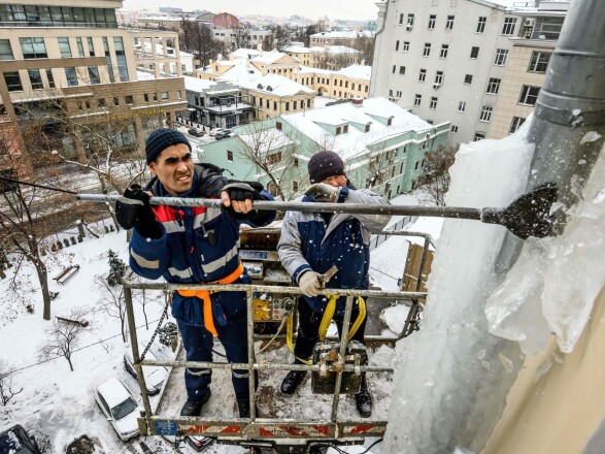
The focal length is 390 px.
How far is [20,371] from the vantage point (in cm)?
1422

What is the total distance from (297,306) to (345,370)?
4.33ft

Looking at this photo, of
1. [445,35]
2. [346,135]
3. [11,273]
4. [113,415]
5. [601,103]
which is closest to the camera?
[601,103]

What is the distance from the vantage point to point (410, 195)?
2787 centimetres

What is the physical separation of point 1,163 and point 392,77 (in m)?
27.2

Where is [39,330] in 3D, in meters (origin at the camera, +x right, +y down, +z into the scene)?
(-10.48, 4.13, 15.99)

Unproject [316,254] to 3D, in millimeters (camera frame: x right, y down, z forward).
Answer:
(127, 238, 3422)

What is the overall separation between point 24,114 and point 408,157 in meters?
26.0

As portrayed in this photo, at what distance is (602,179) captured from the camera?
1.41m

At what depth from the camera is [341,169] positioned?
337 centimetres

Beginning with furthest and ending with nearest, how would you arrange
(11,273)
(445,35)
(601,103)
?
(445,35), (11,273), (601,103)

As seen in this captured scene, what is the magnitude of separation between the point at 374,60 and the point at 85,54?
71.8 feet

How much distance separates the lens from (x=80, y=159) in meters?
28.2

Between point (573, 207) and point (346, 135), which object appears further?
point (346, 135)

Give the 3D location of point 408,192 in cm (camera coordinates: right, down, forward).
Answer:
(780, -254, 2851)

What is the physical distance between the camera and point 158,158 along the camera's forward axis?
10.0 feet

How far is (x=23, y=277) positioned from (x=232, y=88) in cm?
3063

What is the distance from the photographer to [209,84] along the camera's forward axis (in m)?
42.5

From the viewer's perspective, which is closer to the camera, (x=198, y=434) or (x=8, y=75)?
(x=198, y=434)

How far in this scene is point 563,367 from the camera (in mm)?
1389

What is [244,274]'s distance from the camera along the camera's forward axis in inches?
144

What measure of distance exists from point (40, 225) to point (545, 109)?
21.8m

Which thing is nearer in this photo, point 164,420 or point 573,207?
point 573,207
